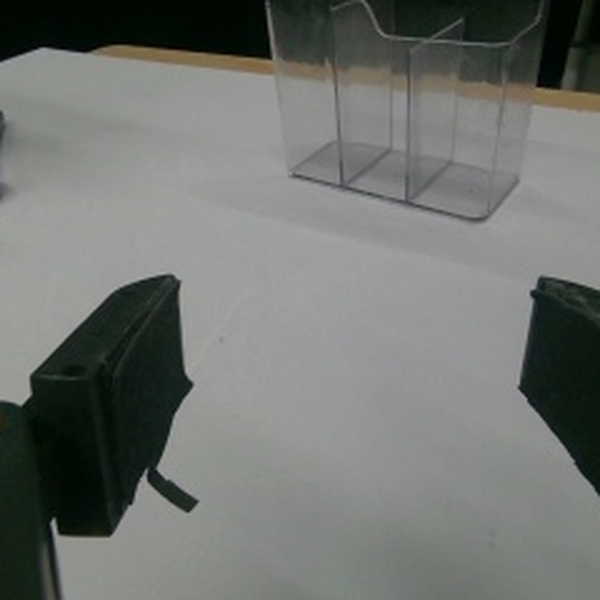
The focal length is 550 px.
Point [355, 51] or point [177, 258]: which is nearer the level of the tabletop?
point [177, 258]

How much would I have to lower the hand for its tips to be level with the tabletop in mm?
~76 mm

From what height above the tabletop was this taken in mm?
~153 mm

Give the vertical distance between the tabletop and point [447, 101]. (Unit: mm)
~61 mm

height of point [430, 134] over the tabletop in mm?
~44 mm

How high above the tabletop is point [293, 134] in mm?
~29 mm

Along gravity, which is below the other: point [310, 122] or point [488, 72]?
point [310, 122]

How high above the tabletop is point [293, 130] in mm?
~31 mm

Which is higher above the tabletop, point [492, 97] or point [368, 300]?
point [492, 97]

